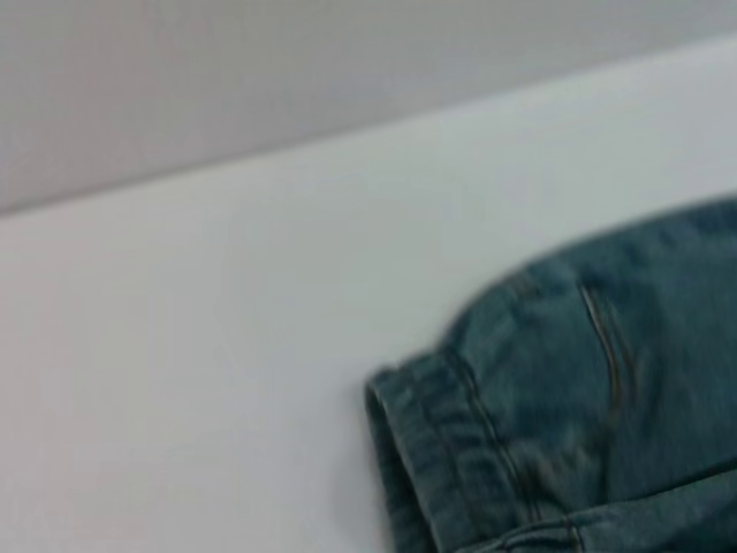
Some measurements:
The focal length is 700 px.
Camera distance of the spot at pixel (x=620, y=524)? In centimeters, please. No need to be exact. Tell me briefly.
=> Maybe 26 centimetres.
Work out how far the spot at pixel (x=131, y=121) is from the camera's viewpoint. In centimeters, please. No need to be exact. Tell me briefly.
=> That's 39 centimetres.
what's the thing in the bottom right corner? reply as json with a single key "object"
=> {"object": "blue denim garment"}
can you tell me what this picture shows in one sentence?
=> a blue denim garment with a gathered band lies on a plain white surface, with a greyish area behind it.
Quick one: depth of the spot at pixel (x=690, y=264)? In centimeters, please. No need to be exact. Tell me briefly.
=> It's 33 centimetres away.
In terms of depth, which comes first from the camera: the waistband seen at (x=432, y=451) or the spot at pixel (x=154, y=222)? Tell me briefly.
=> It's the waistband seen at (x=432, y=451).
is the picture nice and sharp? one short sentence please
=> no, it's rather soft and blurry.
